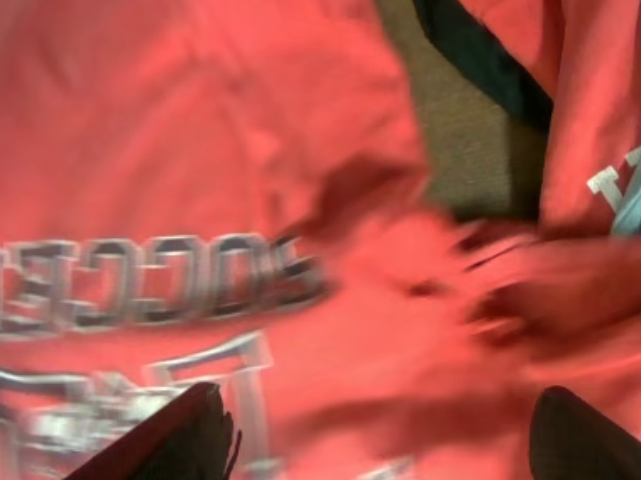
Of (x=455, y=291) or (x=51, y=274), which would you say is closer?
(x=455, y=291)

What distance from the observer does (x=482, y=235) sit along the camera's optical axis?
279mm

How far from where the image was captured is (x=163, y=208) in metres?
0.304

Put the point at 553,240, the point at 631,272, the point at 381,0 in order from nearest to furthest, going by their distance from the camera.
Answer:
the point at 631,272
the point at 553,240
the point at 381,0

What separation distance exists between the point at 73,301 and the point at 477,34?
9.96 inches

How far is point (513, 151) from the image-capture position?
0.938ft

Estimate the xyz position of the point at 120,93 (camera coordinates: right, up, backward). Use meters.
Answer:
(-0.105, 0.078, -0.299)

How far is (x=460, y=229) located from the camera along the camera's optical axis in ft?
0.935

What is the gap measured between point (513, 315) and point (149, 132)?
0.696ft

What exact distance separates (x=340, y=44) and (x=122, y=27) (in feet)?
0.378

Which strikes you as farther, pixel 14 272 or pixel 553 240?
pixel 14 272

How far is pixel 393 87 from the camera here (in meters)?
0.288

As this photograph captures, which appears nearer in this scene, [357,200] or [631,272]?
[631,272]

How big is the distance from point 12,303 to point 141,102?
0.127m

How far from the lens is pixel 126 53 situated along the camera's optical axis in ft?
0.973

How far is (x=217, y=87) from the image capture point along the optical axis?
296 mm

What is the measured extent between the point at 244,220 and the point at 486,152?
13.5 cm

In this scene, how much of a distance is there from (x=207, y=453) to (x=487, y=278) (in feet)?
0.686

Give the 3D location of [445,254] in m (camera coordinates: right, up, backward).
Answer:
(0.064, -0.007, -0.276)

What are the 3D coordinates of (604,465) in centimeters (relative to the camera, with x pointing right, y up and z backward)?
(3.5, -2.8, -6.5)

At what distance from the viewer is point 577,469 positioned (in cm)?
7.4

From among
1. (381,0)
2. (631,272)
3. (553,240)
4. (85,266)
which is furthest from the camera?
(85,266)

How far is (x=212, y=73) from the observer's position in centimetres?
29.5
